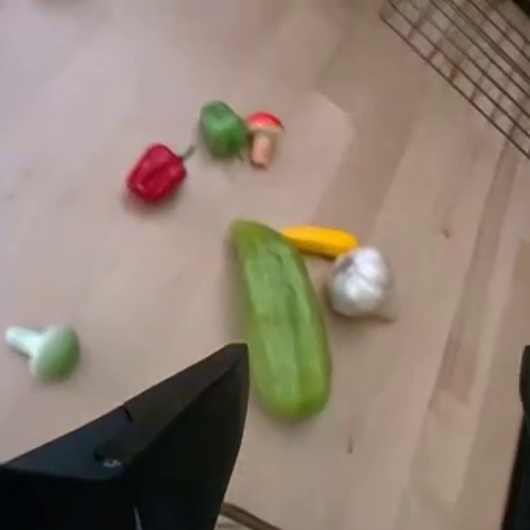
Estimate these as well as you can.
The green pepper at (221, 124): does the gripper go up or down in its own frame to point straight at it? up
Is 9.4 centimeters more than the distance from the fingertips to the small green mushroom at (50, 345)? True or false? false
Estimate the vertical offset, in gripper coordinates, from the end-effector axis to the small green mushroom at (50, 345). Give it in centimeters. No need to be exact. 6 down
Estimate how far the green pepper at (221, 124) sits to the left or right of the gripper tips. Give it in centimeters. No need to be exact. 8 left
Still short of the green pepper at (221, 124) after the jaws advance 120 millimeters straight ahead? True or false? true
